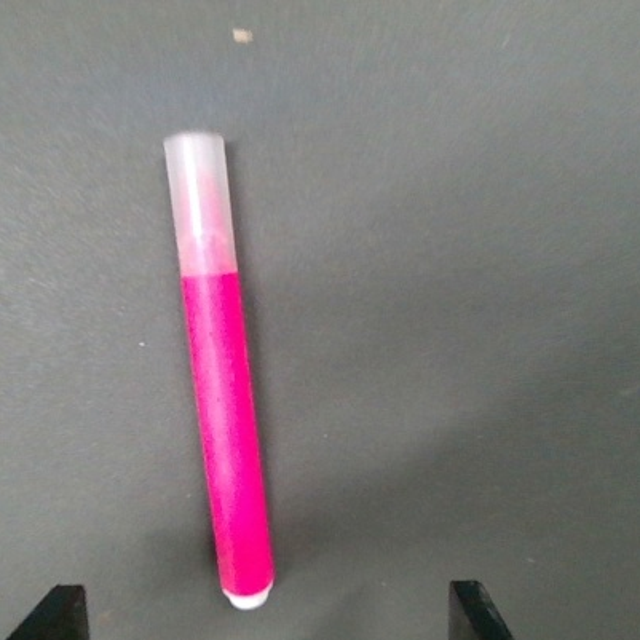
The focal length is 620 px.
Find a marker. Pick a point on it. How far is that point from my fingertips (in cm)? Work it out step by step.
Where the fingertips would meet: at (270, 623), depth ~ 16.4 cm
Marker: at (225, 428), depth ~ 17.1 cm
Forward = object depth - fingertip depth = 17.1 - 16.4 = 0.7 cm
Right of the fingertips ~ -1.3 cm
Down from the fingertips ~ -5.2 cm
Distance = sqrt(forward**2 + right**2 + down**2) = sqrt(0.7**2 + (-1.3)**2 + (-5.2)**2) = 5.4 cm
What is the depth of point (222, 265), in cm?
16.5
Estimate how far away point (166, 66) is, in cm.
16.2
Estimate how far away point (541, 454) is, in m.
0.192
